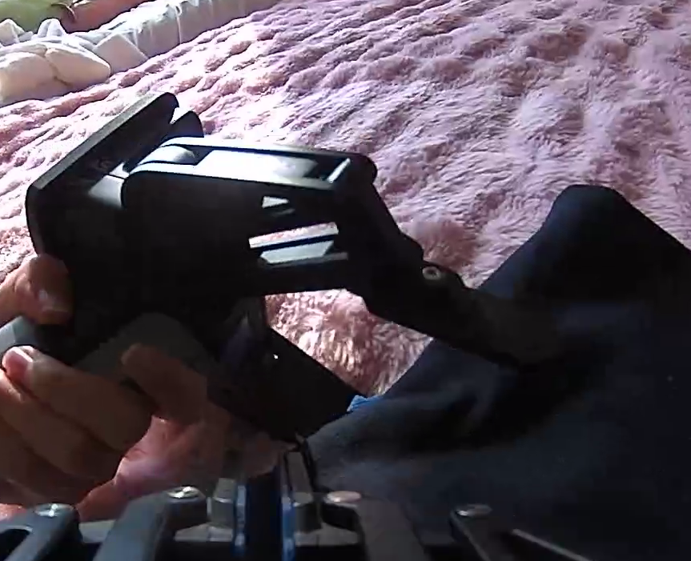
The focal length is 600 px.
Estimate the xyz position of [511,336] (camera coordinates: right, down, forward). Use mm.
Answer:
(51, 16, 180)

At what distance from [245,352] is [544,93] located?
0.33 metres

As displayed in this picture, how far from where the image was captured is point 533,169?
13.29 inches

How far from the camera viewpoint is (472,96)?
0.46 meters

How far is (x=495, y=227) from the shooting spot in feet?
0.99

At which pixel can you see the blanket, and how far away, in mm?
(510, 66), 481 mm

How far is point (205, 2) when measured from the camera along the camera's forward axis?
140.0 centimetres

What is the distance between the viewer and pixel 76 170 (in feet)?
0.64

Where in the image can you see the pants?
(670,394)

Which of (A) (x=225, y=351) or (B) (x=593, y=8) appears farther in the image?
(B) (x=593, y=8)

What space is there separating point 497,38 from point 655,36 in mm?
159

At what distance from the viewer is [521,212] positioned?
0.30 meters

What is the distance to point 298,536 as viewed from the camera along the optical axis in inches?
3.37

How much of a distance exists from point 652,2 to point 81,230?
0.66 meters

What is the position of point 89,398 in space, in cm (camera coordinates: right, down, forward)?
(-8.3, 3.8, 18.1)

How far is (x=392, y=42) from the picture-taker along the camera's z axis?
661 millimetres

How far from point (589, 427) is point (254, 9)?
1503 millimetres

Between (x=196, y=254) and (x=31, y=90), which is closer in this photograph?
(x=196, y=254)
